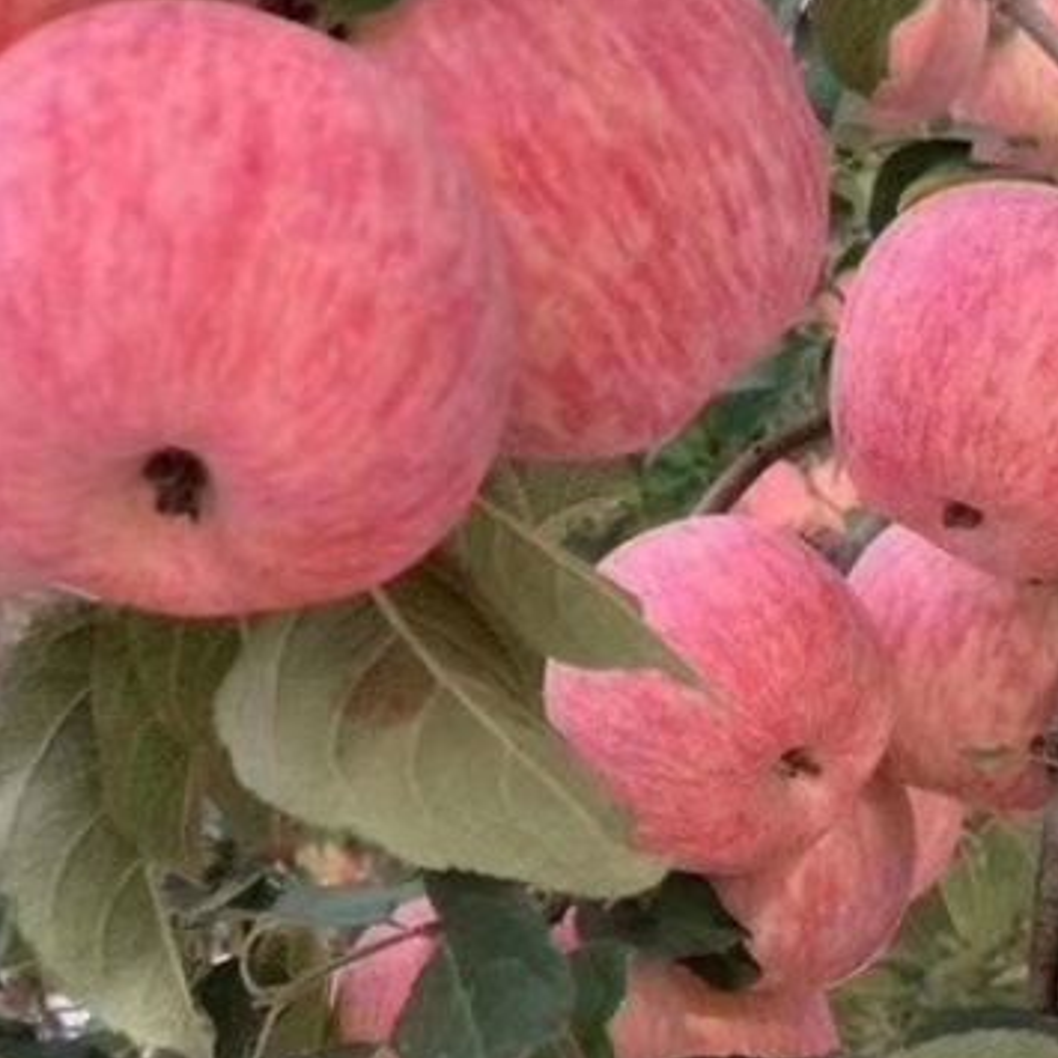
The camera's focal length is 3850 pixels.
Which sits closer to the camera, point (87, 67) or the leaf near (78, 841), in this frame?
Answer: Point (87, 67)
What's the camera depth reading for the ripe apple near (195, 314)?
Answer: Roughly 49.0 centimeters
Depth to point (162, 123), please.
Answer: Roughly 48.4 centimeters
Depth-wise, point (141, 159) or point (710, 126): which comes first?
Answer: Point (141, 159)
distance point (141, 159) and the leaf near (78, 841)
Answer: Roughly 14.7 centimeters
